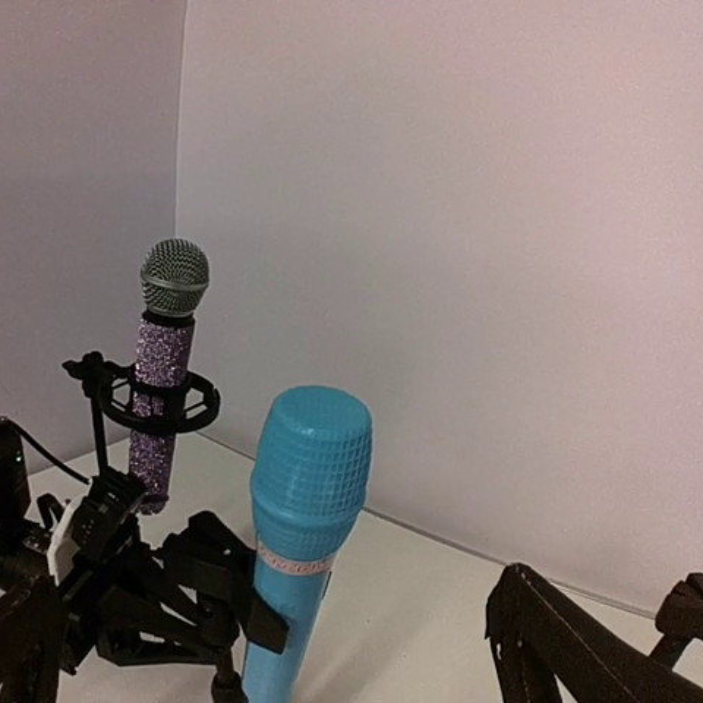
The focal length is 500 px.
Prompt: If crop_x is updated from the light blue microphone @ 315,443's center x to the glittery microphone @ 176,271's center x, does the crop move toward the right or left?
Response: left

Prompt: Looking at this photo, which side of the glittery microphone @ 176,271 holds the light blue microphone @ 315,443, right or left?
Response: right

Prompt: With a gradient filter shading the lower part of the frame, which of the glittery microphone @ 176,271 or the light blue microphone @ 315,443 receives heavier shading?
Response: the light blue microphone

